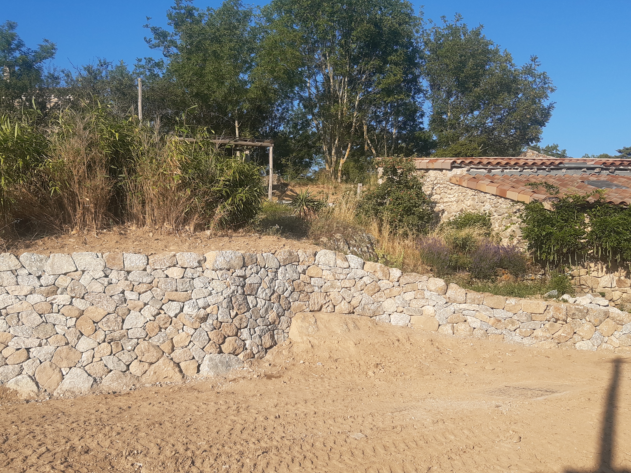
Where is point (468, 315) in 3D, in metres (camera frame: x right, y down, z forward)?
(2.66, 1.38, 8.50)

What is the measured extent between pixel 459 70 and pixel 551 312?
821 inches

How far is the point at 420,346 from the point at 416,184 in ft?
21.5

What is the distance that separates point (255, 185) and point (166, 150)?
1662mm

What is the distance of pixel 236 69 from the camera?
19.2 metres

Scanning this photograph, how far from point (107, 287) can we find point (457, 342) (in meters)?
5.67

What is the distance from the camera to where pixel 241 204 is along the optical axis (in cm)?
813

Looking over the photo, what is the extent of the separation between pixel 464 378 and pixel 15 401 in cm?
598

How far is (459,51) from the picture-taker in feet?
86.9

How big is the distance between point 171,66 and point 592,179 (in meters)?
15.8

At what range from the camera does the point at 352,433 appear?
5.12 meters

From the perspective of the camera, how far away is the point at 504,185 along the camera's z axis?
42.8ft

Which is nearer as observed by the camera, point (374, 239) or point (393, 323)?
point (393, 323)

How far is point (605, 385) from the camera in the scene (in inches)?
264

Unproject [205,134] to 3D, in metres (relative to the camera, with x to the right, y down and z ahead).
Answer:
(-1.95, -1.80, 8.46)

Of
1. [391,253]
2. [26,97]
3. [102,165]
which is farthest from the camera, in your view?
[26,97]

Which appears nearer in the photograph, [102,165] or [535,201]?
[102,165]

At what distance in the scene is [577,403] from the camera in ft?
19.7

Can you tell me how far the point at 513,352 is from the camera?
8.15 meters

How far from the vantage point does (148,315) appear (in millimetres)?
6364

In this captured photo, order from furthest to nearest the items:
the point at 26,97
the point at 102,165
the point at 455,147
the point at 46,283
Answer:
1. the point at 455,147
2. the point at 26,97
3. the point at 102,165
4. the point at 46,283

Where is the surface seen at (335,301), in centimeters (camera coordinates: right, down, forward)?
(34, 111, 813)
